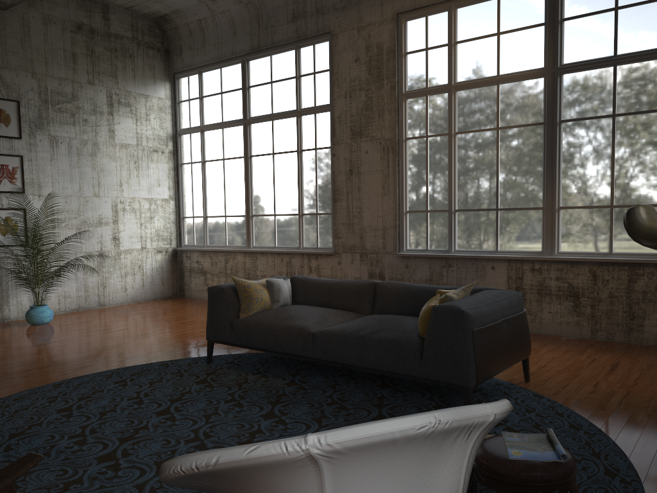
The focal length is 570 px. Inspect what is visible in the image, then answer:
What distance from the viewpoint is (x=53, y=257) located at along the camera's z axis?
8.36m

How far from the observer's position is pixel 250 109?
389 inches

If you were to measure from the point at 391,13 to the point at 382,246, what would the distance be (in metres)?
3.29

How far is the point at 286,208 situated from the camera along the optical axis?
957 centimetres

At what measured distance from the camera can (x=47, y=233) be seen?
27.6 ft

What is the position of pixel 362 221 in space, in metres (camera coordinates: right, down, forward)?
(0.52, -0.66, 8.58)

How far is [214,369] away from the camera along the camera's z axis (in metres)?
5.68

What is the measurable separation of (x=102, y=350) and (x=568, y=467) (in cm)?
565

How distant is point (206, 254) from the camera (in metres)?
10.8

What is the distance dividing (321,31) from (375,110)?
164 centimetres

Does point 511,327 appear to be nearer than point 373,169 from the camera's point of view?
Yes

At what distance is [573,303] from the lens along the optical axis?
686cm

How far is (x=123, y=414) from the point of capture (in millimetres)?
4388

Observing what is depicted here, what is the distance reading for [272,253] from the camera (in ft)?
32.0

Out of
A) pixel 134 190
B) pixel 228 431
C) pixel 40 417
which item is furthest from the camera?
pixel 134 190

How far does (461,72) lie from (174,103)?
5922 millimetres

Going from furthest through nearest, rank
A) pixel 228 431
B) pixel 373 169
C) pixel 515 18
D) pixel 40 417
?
pixel 373 169
pixel 515 18
pixel 40 417
pixel 228 431

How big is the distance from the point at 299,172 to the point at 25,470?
7552mm

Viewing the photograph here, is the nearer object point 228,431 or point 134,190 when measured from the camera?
point 228,431

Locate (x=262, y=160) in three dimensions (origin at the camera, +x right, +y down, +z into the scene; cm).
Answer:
(-115, -180, 982)

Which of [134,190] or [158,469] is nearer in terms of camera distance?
[158,469]

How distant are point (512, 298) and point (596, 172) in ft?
9.15

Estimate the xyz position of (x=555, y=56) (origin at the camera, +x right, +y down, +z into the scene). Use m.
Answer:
(2.72, -2.49, 6.80)
